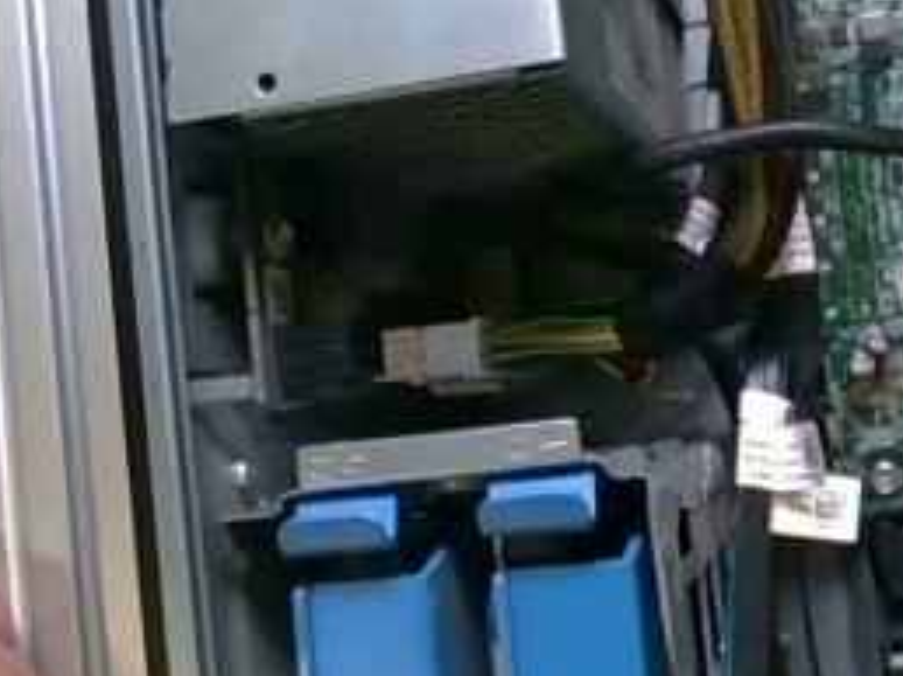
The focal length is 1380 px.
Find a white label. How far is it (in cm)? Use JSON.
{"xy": [820, 513], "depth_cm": 27.6}
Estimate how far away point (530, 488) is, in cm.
20.3
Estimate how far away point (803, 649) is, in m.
0.340
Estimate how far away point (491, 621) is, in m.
0.211
